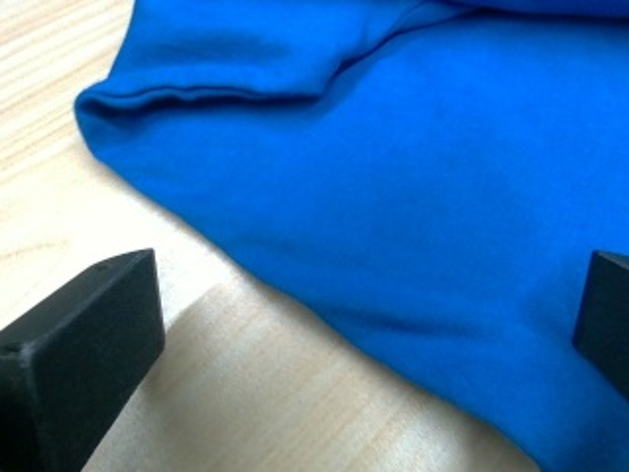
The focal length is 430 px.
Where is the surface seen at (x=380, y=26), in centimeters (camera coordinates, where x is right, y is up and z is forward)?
(1.9, 5.9, 11.8)

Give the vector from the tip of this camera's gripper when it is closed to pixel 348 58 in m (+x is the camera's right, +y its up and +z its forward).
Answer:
(-0.005, 0.055, 0.001)

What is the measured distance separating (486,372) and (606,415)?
23 millimetres

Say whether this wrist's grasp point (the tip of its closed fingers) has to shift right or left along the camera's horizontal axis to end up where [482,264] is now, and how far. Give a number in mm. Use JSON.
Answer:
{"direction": "right", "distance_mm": 22}

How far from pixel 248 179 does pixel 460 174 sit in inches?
1.95

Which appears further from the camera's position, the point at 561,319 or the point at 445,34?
the point at 445,34

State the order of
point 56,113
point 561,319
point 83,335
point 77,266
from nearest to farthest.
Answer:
point 83,335
point 561,319
point 77,266
point 56,113

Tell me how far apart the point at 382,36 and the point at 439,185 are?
0.161 ft

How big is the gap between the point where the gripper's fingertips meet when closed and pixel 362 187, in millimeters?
24

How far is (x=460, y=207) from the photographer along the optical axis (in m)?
0.095

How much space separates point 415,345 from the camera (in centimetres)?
8.5

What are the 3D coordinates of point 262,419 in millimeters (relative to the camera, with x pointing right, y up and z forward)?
(-11, -39, 90)

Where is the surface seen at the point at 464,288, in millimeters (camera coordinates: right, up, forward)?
(32, -11, 88)

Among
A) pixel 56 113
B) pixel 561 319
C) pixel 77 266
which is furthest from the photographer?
pixel 56 113

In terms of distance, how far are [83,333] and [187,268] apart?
0.045m

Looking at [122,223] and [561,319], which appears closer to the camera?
[561,319]

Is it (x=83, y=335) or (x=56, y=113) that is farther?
(x=56, y=113)

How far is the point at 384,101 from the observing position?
108mm

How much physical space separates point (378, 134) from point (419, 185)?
0.055 ft

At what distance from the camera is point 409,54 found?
118mm

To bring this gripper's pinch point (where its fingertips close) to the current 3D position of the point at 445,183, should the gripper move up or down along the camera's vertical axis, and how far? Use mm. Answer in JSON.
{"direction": "up", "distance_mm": 20}

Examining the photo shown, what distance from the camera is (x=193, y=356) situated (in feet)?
0.318

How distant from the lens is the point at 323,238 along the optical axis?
0.308 ft

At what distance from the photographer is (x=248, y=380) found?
0.094m

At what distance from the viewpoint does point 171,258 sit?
0.353 ft

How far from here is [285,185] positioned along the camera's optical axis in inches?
3.90

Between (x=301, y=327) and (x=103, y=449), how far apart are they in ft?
0.157
